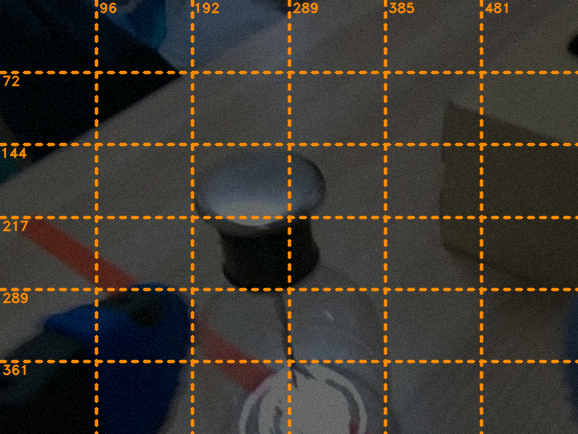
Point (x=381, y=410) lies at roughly 12.7 inches from the camera.
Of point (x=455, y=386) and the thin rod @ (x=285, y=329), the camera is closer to the thin rod @ (x=285, y=329).
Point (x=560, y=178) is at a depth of 13.8 inches.
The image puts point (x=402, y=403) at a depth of 13.9 inches.
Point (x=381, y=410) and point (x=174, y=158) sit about 12.4 inches from each other.
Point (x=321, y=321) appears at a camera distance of 11.4 inches.
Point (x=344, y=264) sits 17.4 inches from the camera.
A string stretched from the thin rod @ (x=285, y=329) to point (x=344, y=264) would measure 6.5 inches.
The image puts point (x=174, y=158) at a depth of 22.4 inches.
